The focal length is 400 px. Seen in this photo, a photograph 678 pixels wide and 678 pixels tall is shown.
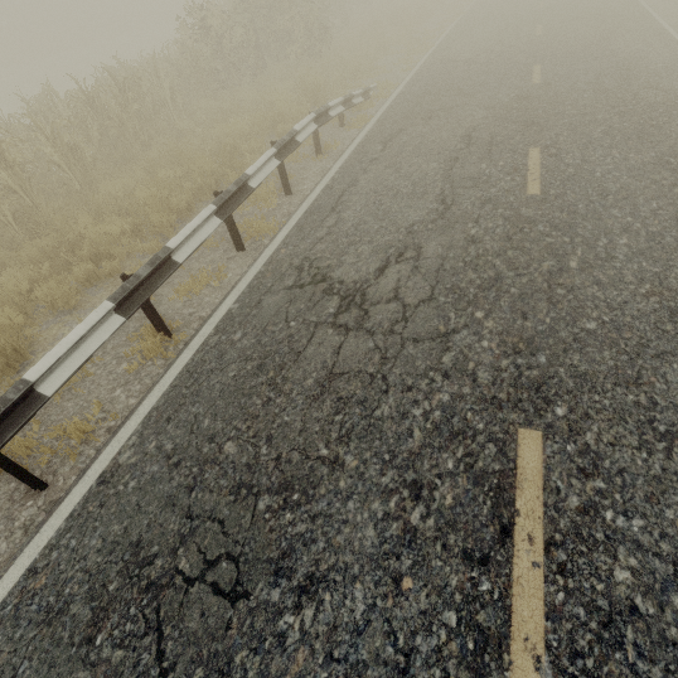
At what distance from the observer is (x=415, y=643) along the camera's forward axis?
2212mm

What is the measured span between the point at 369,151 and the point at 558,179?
386 centimetres

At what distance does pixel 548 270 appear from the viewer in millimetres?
4427

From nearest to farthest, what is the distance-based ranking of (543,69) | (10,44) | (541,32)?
(543,69)
(541,32)
(10,44)

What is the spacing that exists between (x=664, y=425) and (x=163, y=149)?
11.0 metres

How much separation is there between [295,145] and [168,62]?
33.8 ft

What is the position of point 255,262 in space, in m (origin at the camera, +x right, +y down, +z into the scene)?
(-1.19, -1.09, 5.99)

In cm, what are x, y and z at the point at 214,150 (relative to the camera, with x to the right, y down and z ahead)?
(-314, -479, 1080)

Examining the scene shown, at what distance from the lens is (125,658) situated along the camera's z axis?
251 centimetres

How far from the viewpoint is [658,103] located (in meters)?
7.54

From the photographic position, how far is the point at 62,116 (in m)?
12.1

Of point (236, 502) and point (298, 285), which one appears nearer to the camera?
point (236, 502)

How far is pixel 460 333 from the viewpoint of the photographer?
3.97 m

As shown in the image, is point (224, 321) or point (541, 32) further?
point (541, 32)

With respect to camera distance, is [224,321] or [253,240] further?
[253,240]

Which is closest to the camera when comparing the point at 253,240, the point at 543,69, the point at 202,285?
the point at 202,285

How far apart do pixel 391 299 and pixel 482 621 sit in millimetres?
3171

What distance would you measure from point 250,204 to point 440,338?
530cm

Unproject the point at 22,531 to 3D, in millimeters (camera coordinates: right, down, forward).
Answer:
(-2702, 1657, 3563)

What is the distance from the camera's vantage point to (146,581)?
112 inches

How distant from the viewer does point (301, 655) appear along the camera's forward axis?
229 cm
